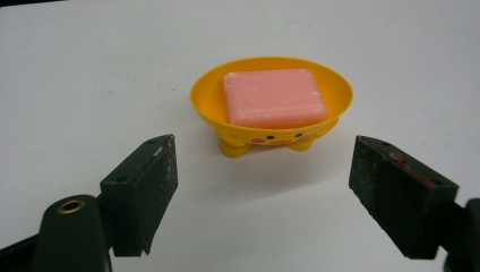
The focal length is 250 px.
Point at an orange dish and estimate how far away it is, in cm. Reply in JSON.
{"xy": [266, 133], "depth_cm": 17.0}
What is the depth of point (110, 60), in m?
0.270
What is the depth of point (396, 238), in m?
0.077
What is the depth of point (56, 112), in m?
0.230
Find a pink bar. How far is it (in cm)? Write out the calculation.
Pixel: (274, 98)
Opposite edges: (226, 101), (321, 96)
Size in pixels = √((321 - 226)² + (101 - 96)²) = 95 px
True size ≈ 7.3 cm
Depth = focal length · true size / size in pixels = 250 · 7.3 / 95 = 19.2 cm
